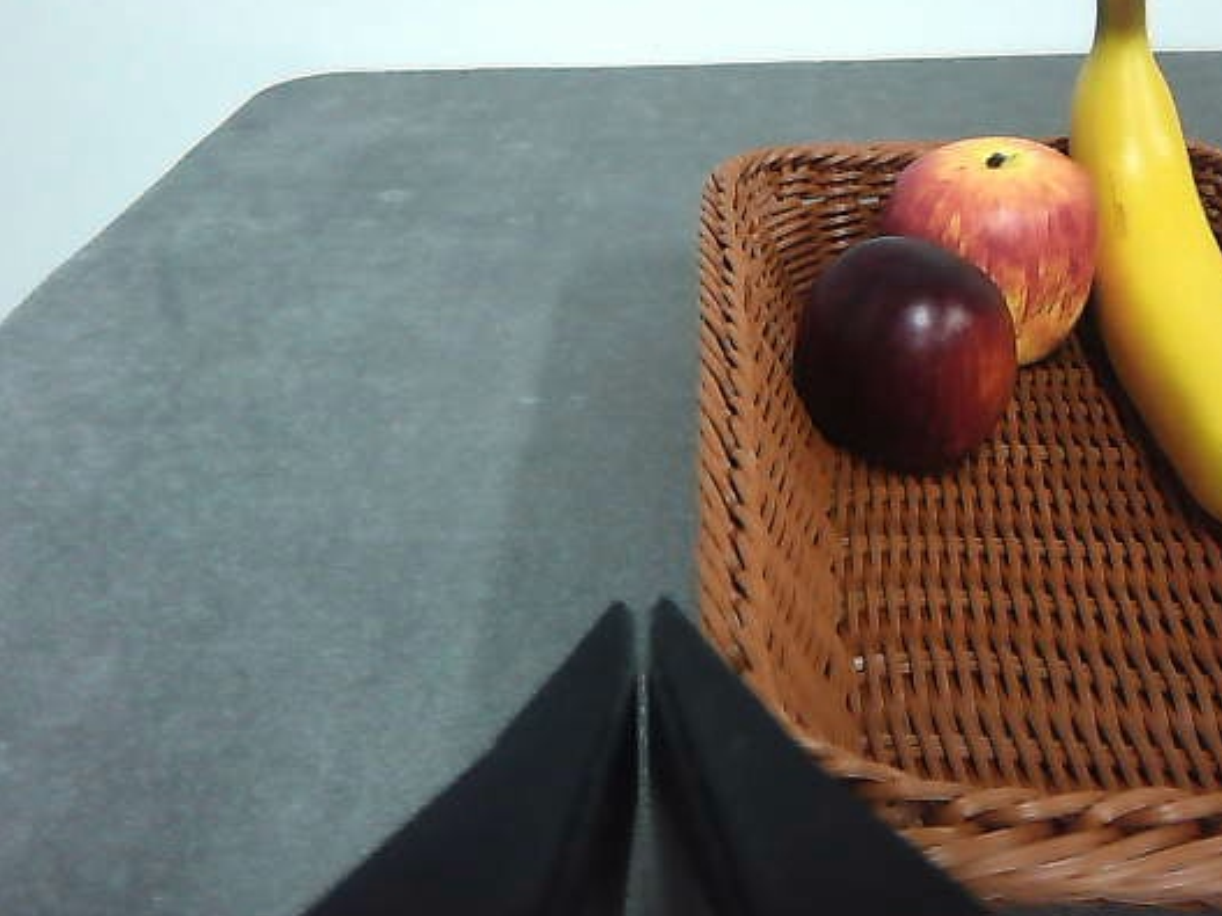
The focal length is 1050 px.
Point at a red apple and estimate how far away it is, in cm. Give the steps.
Location: (1009, 233)
Edges: (934, 148), (1087, 303)
Apparent size = sqrt((1087 - 934)^2 + (303 - 148)^2) = 218 px
Real size: about 7.0 cm
Distance from the camera = focal length * real size / apparent size = 1050 * 7.0 / 218 = 33.7 cm
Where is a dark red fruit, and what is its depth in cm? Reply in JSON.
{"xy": [905, 351], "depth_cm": 28.6}
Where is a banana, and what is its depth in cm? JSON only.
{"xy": [1195, 297], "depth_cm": 31.5}
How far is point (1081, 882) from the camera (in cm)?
15.8
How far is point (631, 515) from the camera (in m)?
0.315
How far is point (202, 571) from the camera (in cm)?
30.0
